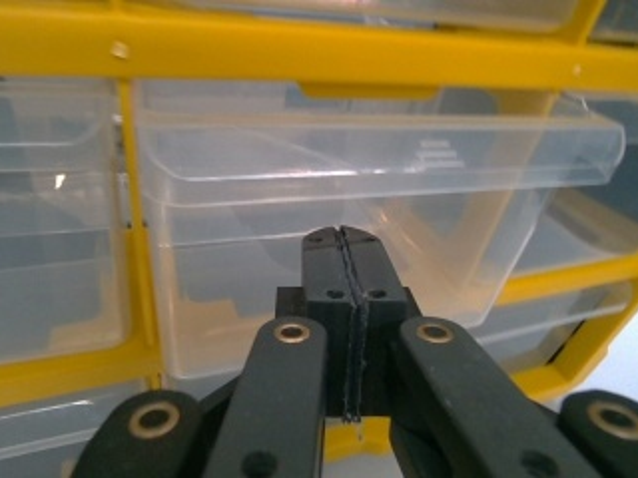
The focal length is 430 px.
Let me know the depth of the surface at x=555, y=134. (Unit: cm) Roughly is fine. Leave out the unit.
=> 13
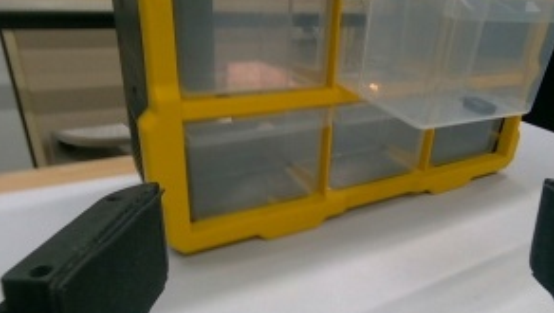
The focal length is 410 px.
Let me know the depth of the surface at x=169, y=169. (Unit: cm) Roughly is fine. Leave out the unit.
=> 27
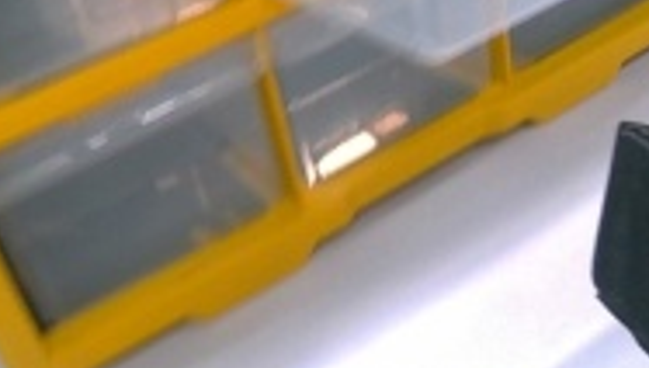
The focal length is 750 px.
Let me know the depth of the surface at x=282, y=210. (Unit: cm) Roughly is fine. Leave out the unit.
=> 32
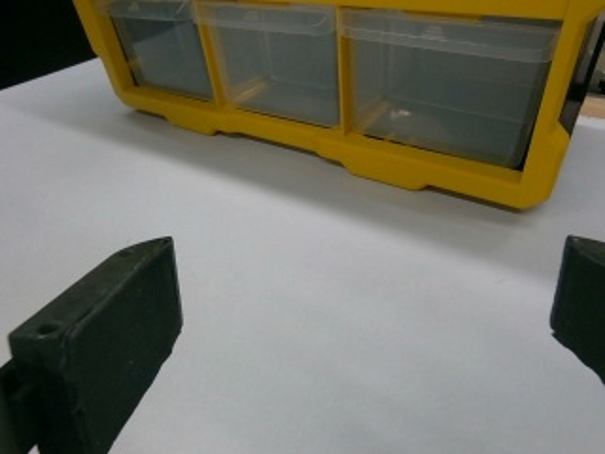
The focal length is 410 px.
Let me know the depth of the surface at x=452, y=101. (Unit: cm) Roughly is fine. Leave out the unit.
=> 23
